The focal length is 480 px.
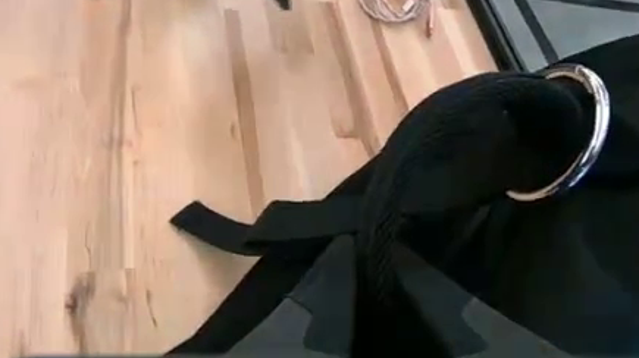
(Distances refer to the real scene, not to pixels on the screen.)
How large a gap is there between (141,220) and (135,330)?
3.09 inches

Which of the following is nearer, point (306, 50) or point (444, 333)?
point (444, 333)

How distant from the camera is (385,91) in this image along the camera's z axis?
48.2cm

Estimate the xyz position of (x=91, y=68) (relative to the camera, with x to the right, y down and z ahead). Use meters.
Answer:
(-0.189, -0.092, 0.396)

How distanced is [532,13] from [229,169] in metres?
2.162

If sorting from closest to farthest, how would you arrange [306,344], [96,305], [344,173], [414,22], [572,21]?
[306,344] < [96,305] < [344,173] < [414,22] < [572,21]

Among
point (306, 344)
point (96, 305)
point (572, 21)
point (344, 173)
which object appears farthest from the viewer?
point (572, 21)

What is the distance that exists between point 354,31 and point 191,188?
0.258m

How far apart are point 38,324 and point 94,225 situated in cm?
7.3

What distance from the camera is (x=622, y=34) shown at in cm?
226.5

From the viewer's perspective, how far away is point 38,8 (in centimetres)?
40.9

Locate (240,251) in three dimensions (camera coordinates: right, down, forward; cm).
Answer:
(-5.8, 5.3, 35.0)

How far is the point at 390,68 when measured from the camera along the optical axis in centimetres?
50.1

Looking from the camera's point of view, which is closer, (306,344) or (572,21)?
(306,344)

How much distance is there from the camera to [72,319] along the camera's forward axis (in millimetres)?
302

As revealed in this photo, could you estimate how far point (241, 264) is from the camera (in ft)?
1.152

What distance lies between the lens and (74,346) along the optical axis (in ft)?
0.965

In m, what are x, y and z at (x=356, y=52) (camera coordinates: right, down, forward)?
(0.038, -0.133, 0.497)

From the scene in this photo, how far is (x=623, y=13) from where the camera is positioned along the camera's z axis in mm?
2374

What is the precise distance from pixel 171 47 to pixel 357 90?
17.9 centimetres

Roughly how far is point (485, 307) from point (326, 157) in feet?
1.153

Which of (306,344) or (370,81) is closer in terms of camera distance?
(306,344)

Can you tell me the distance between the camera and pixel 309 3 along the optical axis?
513 mm
